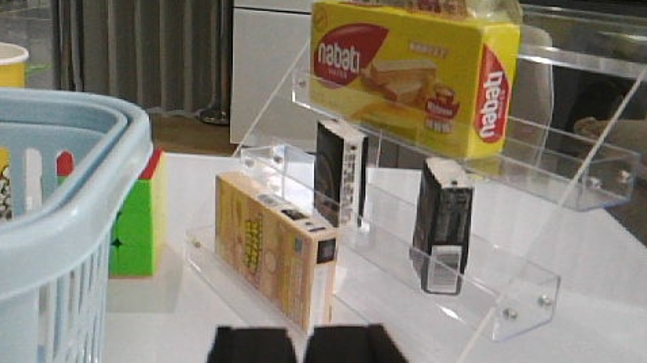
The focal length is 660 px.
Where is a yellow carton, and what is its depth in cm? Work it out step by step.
Pixel: (422, 76)
Edge pixels: (401, 138), (417, 12)
Apparent span = sqrt((417 - 401)**2 + (138 - 12)**2) = 127 px
Real span ~ 9.5 cm
Depth = focal length * real span / apparent span = 660 * 9.5 / 127 = 49.4 cm
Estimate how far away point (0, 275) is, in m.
0.212
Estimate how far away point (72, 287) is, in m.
0.311
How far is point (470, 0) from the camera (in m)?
0.500
